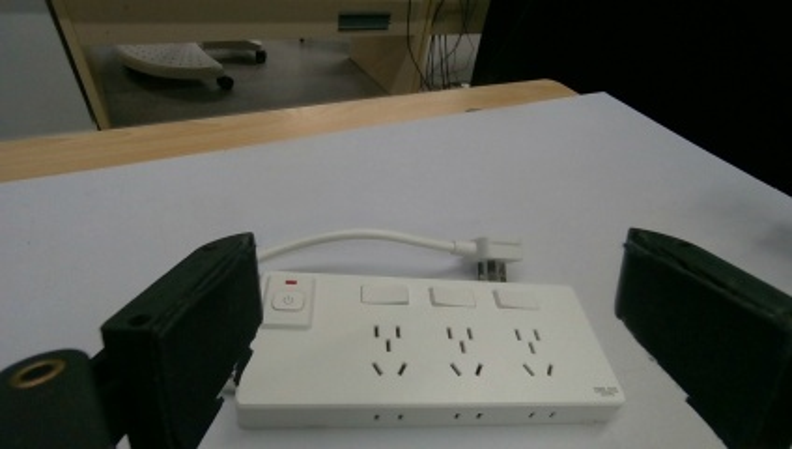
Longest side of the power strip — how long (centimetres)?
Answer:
21
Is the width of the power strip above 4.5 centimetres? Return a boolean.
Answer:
true
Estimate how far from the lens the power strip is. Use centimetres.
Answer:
23
